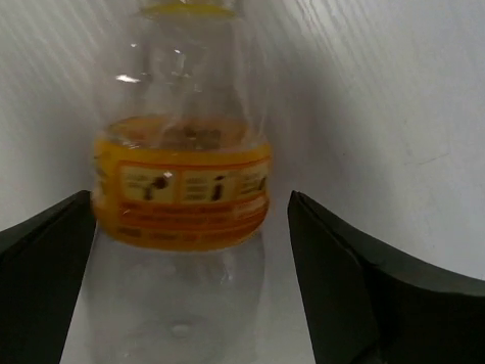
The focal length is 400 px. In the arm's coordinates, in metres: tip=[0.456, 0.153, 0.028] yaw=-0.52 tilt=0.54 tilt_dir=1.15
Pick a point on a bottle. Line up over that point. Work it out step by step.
Bottle: at (182, 200)
Where the gripper would land: (191, 199)
Offset right in the picture ≈ 0.002 m
Offset up in the picture ≈ 0.019 m
Picture right, in the arm's axes = (cos(yaw), sin(yaw)) = (cos(-0.52), sin(-0.52)) = (0.868, -0.497)
Picture up, in the arm's axes = (-sin(yaw), cos(yaw)) = (0.497, 0.868)
Move = offset right · picture right + offset up · picture up = 0.002 · (0.868, -0.497) + 0.019 · (0.497, 0.868) = (0.011, 0.015) m
Target = tip + move = (0.456, 0.153) + (0.011, 0.015) = (0.467, 0.168) m
Distance to move = √(0.011² + 0.015²) = 0.019 m
Lined up to begin with (within 0.02 m)? 0.019 < 0.02, so yes
